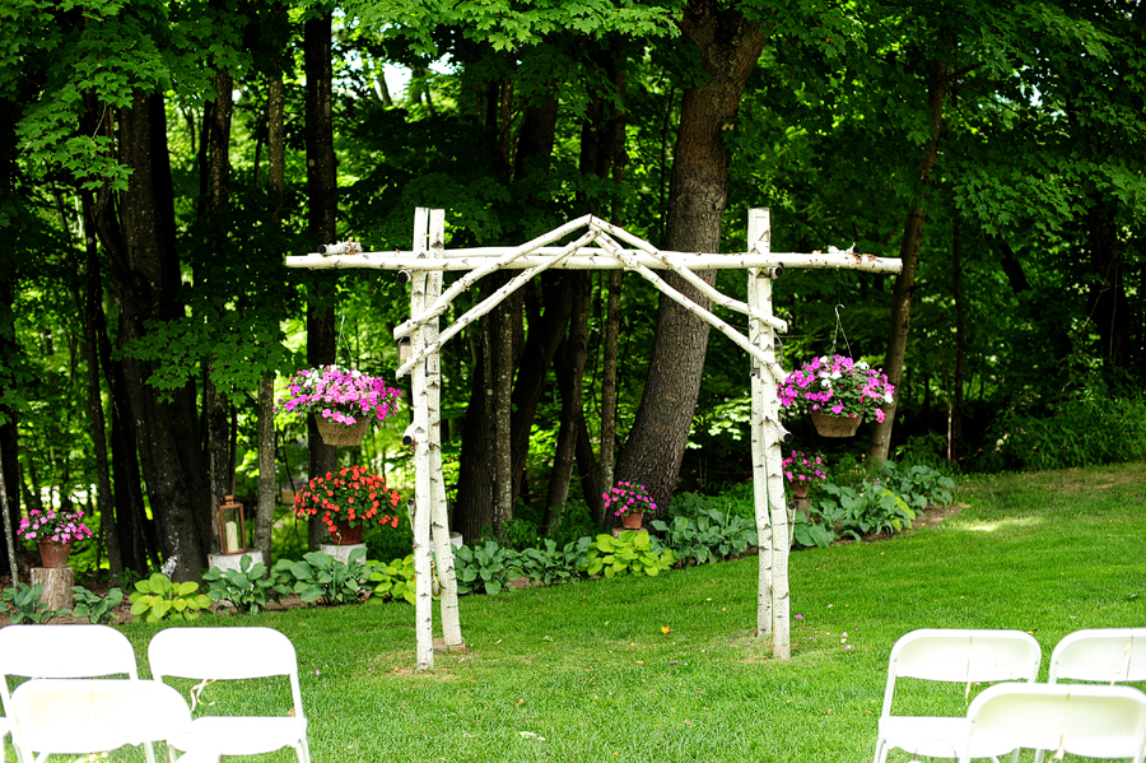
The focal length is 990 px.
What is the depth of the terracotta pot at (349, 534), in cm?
815.6
